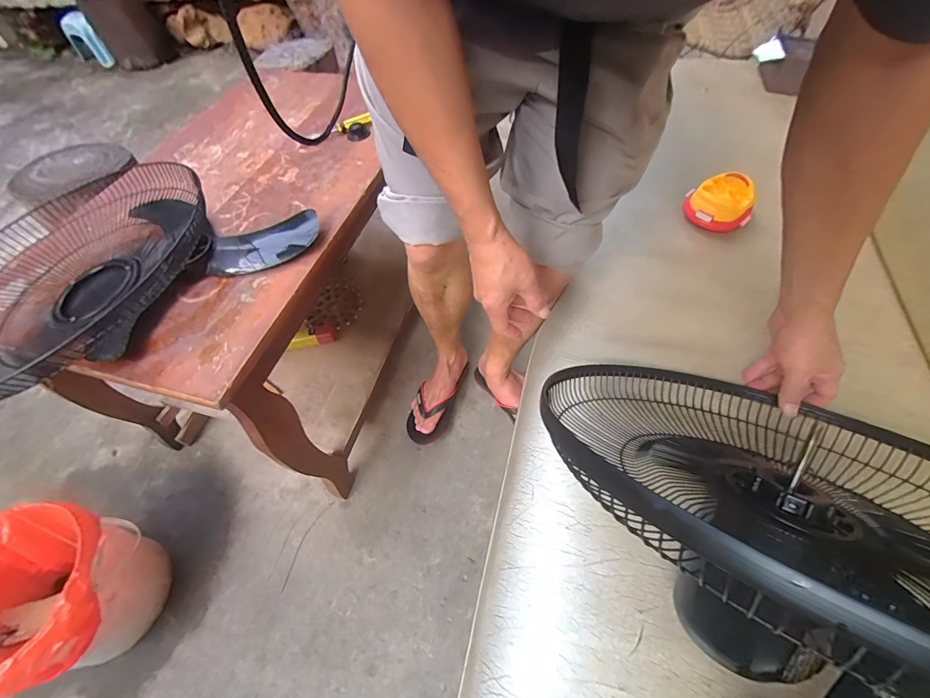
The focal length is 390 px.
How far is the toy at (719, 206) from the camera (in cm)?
71.5
